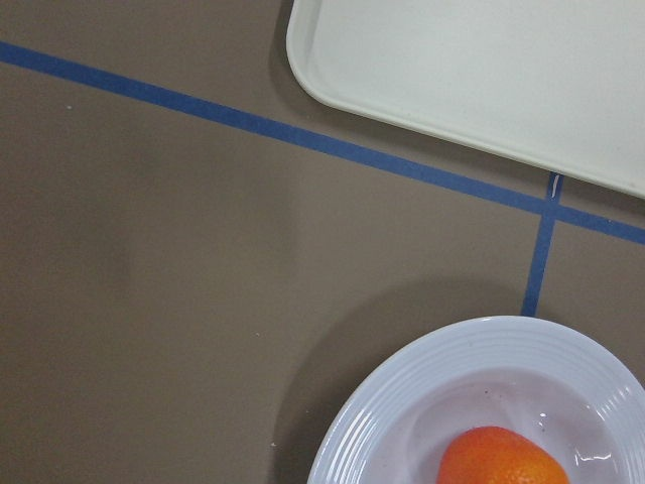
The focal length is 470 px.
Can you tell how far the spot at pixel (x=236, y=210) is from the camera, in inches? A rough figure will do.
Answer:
10
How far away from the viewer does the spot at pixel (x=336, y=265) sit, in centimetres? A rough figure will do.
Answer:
27
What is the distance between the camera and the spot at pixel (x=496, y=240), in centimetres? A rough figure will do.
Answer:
29
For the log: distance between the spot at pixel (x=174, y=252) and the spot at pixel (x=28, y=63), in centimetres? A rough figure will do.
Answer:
13
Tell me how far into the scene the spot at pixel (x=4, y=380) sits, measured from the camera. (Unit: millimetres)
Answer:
244
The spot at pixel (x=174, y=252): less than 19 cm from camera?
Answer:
no
